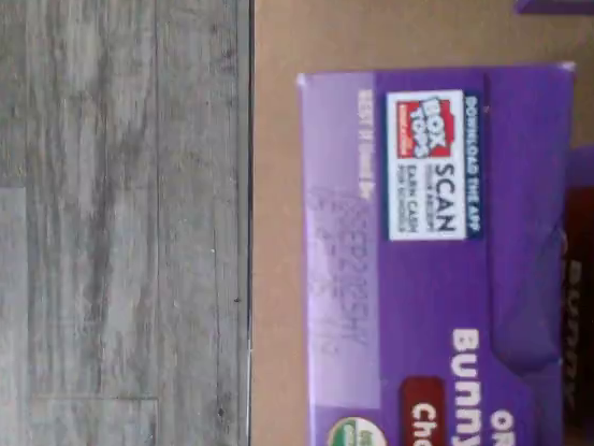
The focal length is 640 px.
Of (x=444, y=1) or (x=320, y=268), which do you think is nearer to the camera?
(x=320, y=268)

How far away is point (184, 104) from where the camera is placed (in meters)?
0.379

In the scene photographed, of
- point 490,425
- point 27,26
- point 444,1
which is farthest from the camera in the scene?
point 27,26

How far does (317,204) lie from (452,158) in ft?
0.077

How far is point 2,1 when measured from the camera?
37.8 centimetres

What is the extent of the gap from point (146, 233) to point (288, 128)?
12.2 centimetres

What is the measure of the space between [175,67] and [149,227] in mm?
95

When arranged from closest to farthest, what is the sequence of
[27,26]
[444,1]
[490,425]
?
[490,425] → [444,1] → [27,26]

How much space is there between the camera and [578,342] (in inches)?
9.11

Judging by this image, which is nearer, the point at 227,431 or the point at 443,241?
the point at 443,241

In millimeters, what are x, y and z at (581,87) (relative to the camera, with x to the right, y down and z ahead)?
(133, -63, 305)

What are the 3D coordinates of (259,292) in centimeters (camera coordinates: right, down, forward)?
(-1.8, 3.4, 31.3)

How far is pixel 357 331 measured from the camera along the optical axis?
4.25 inches

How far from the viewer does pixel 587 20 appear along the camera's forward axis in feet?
0.996

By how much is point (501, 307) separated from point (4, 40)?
1.180 feet

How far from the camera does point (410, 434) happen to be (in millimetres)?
107

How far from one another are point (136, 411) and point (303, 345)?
5.17 inches

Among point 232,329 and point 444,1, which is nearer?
point 444,1

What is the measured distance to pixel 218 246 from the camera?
381mm

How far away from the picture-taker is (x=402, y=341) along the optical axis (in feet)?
0.350

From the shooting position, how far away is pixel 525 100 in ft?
0.351

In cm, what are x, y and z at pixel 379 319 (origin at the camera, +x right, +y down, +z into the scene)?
(1.4, 1.6, 10.7)

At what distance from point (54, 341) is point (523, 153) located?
339 millimetres
